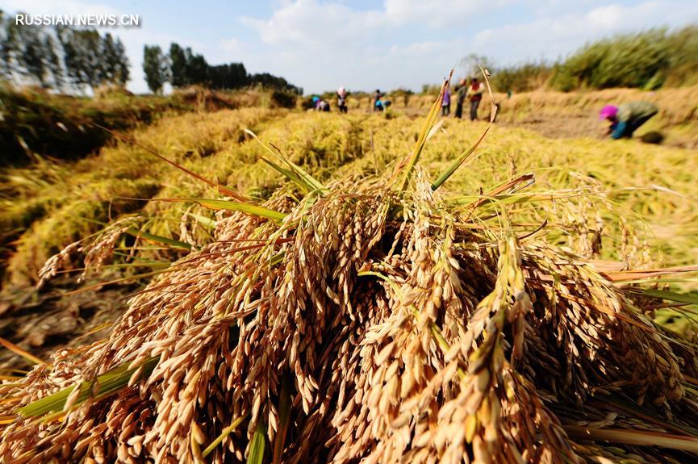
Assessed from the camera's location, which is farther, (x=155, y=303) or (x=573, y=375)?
(x=155, y=303)

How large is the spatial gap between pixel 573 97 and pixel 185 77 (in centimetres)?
5779

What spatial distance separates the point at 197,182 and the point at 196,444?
10.1ft

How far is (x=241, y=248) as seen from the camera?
39.1 inches

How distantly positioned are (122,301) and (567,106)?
678 inches

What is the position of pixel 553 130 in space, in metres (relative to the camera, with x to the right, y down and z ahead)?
(5.28, -2.62, 7.31)

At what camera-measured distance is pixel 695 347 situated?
3.27 feet

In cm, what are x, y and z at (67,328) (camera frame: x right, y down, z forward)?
(-186, 63, 188)

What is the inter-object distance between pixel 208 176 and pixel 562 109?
50.5ft

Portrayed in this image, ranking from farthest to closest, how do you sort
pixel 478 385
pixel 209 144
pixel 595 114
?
pixel 595 114
pixel 209 144
pixel 478 385

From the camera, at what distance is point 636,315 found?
2.68 feet

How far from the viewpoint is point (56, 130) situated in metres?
4.76

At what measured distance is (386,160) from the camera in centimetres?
320

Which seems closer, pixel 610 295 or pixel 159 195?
pixel 610 295

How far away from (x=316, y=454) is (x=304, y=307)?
0.44 metres

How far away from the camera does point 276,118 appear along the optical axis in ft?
23.0

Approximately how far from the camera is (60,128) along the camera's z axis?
15.7 feet

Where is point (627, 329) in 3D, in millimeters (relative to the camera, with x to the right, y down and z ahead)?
(768, 270, 784)

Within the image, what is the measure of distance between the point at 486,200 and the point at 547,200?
0.20 m

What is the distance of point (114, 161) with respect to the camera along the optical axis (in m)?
4.28

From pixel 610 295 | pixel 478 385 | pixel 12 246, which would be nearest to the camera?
pixel 478 385

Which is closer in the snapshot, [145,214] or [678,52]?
[145,214]

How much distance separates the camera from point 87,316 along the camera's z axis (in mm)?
1976
